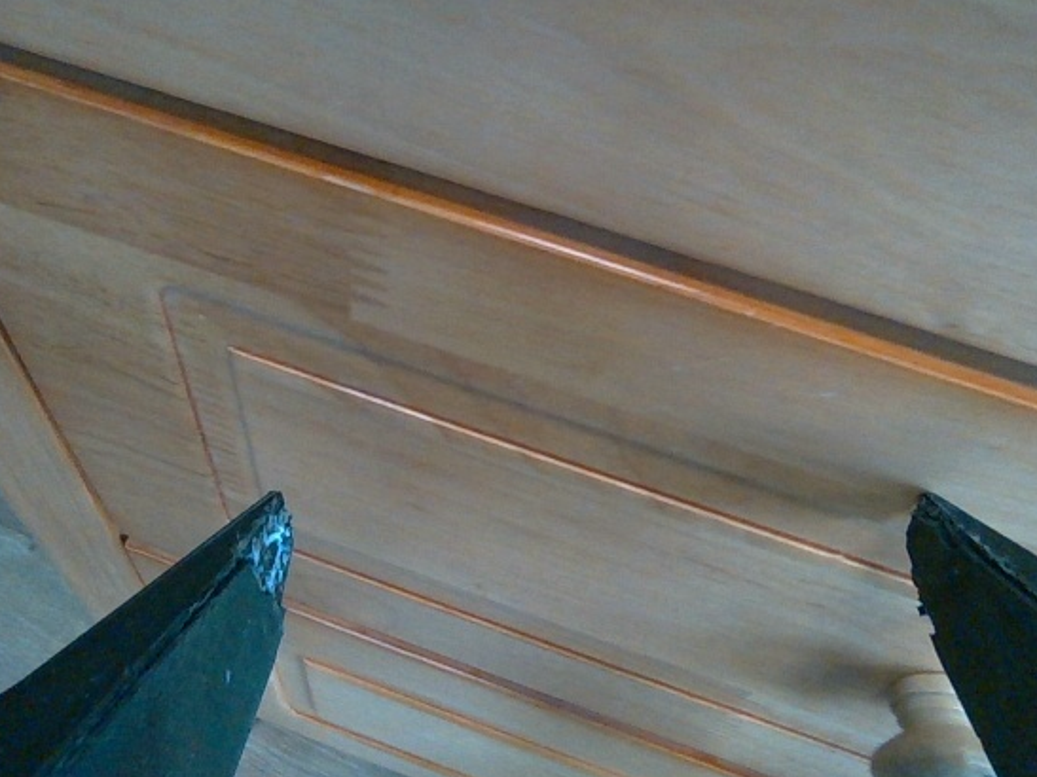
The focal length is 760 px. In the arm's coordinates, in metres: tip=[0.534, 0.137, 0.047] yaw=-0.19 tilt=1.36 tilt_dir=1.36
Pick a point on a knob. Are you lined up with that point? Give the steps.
Knob: at (924, 749)
Spot straight below the gripper: (585, 508)
Offset right in the image: about 0.059 m
Offset up in the image: about -0.015 m
Image right, in the arm's axes = (cos(yaw), sin(yaw)) = (cos(-0.19), sin(-0.19)) = (0.982, -0.189)
Image up, in the arm's axes = (-sin(yaw), cos(yaw)) = (0.189, 0.982)
Move = offset right * image right + offset up * image up = 0.059 * (0.982, -0.189) + (-0.015) * (0.189, 0.982) = (0.055, -0.026) m
New position = tip + move = (0.534, 0.137) + (0.055, -0.026) = (0.589, 0.111) m
Distance to move = sqrt(0.055^2 + (-0.026)^2) = 0.061 m
Lined up (within 0.02 m)? 0.061 >= 0.02, so no
